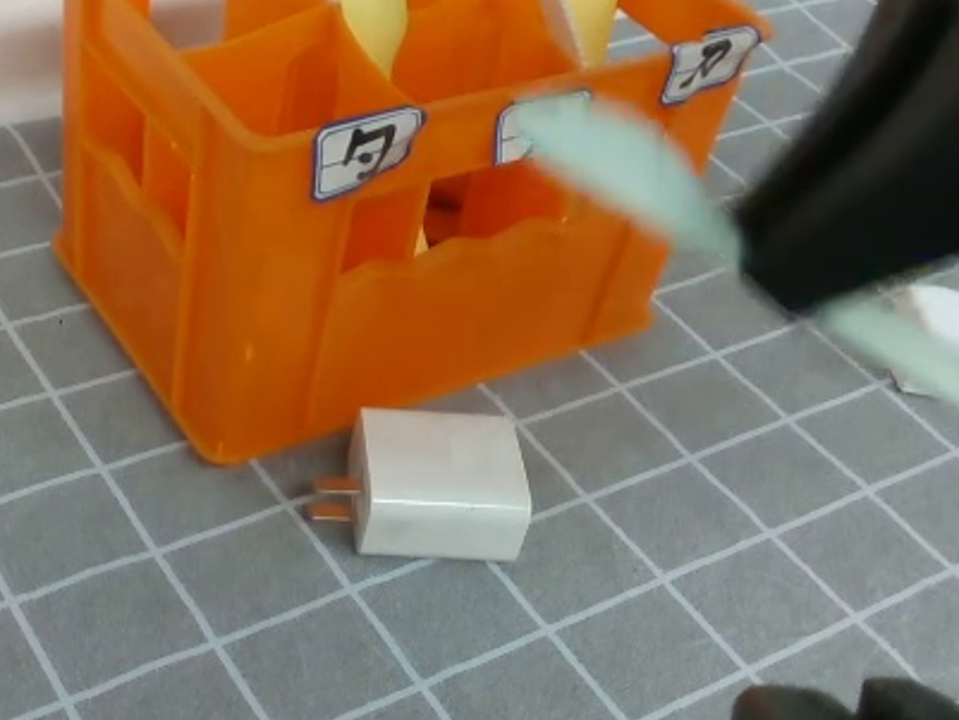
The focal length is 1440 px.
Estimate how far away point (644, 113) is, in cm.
48.2
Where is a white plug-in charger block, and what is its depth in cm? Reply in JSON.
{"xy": [441, 486], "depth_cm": 46.5}
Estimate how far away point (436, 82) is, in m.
0.51
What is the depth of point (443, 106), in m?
0.43
